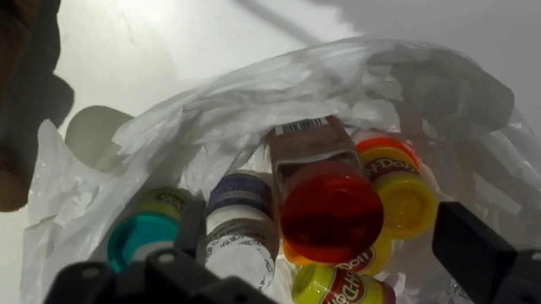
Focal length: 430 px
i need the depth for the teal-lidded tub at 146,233 0.245 m.
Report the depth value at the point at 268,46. 0.264 m.
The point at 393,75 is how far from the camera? 0.231 m.
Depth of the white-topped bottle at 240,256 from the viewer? 0.213 m.
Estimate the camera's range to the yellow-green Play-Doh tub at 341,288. 0.283 m.
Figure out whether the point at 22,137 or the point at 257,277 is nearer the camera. The point at 257,277.
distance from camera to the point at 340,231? 0.197 m.
